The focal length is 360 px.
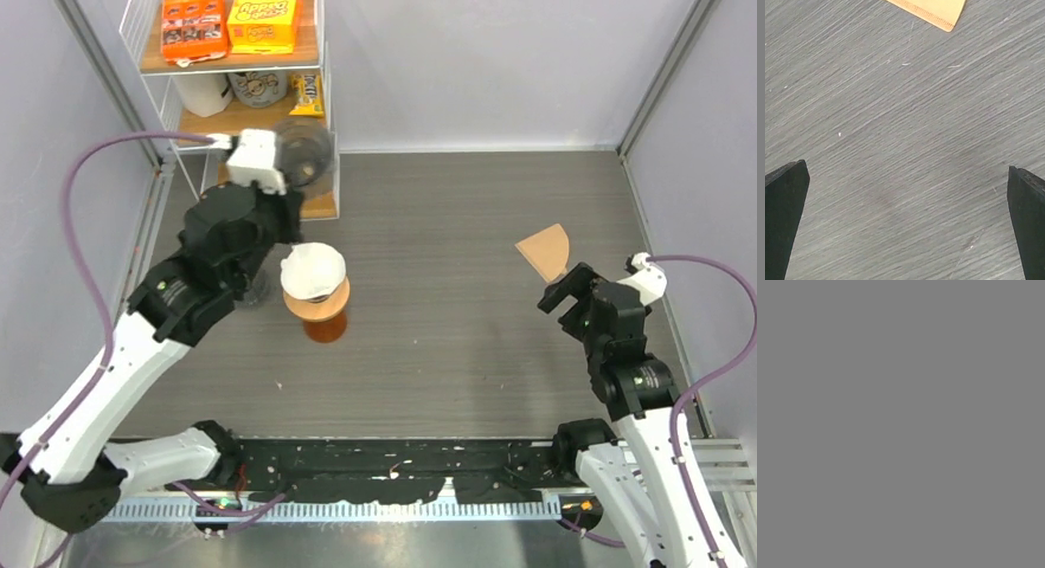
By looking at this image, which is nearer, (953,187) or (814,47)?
(953,187)

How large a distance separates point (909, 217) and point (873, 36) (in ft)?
0.60

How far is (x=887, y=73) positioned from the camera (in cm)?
35.3

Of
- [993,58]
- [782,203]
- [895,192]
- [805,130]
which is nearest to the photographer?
[782,203]

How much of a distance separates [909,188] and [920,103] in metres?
0.08

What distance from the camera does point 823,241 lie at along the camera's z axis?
0.36m

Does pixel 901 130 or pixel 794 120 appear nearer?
pixel 901 130

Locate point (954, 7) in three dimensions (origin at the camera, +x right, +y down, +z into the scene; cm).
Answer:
(4.6, -12.2, 33.1)

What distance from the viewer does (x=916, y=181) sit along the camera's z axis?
328mm

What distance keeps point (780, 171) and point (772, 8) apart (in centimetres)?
35.6

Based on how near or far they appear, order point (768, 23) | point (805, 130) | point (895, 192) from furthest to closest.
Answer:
1. point (768, 23)
2. point (805, 130)
3. point (895, 192)

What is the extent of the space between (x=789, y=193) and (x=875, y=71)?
24.3cm

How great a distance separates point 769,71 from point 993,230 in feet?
0.98

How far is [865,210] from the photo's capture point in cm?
34.5

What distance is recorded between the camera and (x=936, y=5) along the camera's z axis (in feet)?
1.11

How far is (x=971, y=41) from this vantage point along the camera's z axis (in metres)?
0.32

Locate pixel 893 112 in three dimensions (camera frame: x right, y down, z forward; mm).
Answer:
(-11, -26, 345)

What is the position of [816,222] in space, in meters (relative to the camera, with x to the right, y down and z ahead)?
(-0.089, 0.083, 0.365)

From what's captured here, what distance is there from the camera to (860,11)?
1.227 feet

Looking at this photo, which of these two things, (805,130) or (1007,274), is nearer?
(1007,274)

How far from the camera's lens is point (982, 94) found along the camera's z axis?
0.31m

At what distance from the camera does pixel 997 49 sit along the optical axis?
312mm

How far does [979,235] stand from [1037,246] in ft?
0.64
